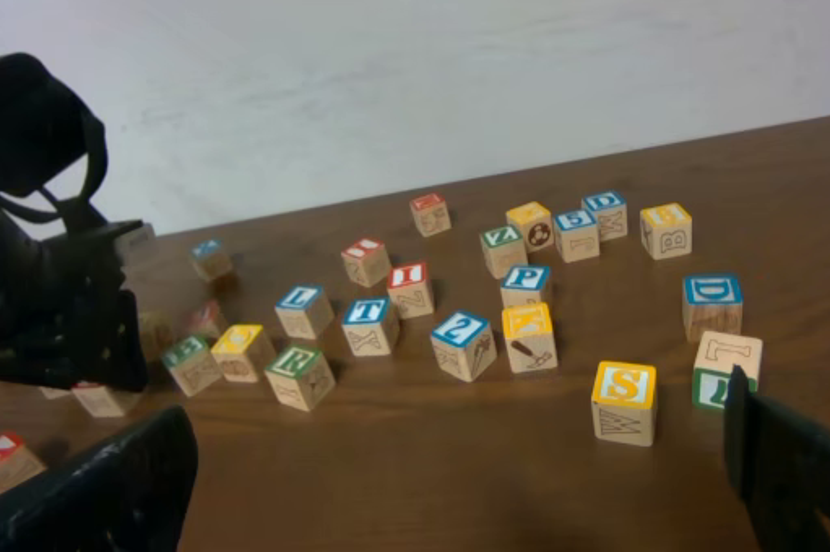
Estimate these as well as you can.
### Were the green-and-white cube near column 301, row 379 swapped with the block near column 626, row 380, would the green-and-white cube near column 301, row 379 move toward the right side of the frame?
yes

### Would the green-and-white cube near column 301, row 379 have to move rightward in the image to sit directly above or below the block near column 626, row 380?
yes

